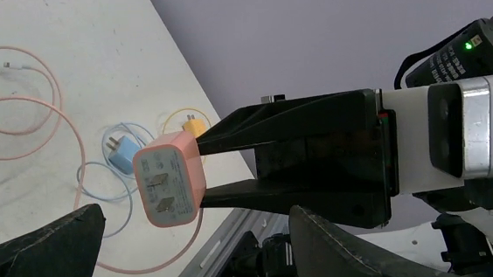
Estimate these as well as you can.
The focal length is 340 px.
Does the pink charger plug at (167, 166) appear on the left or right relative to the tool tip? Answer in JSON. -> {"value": "left"}
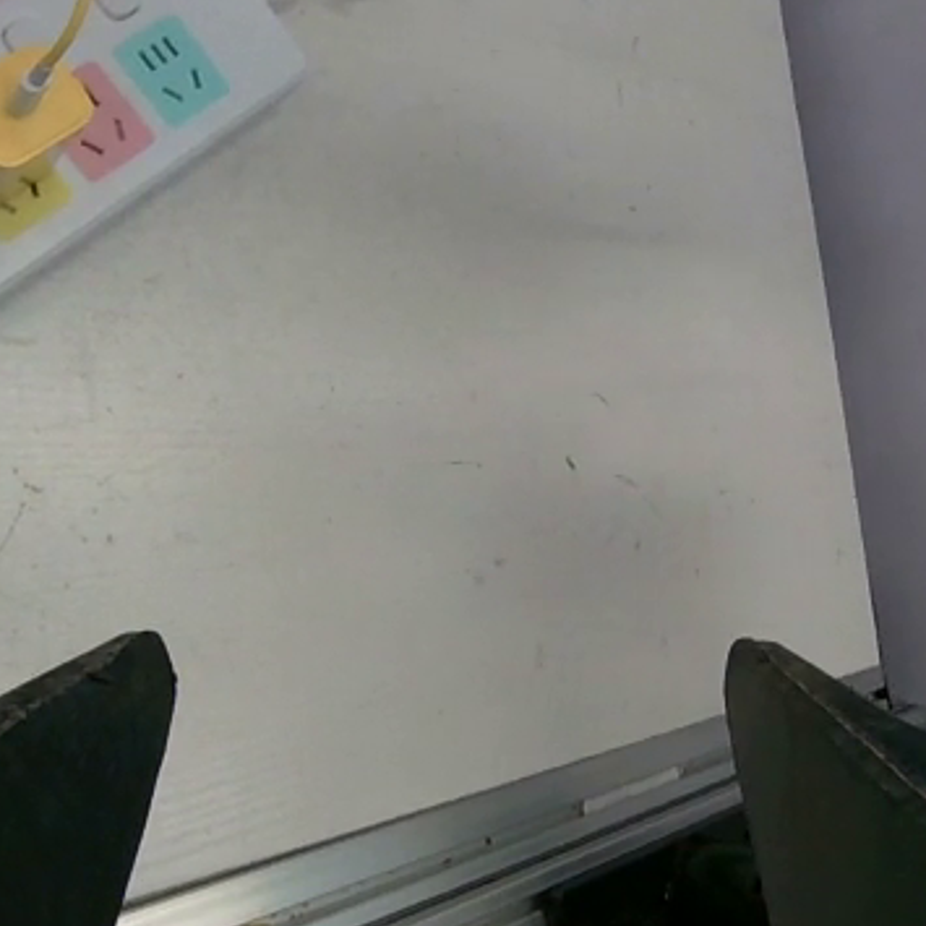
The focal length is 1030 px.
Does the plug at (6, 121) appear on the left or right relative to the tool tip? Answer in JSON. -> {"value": "left"}
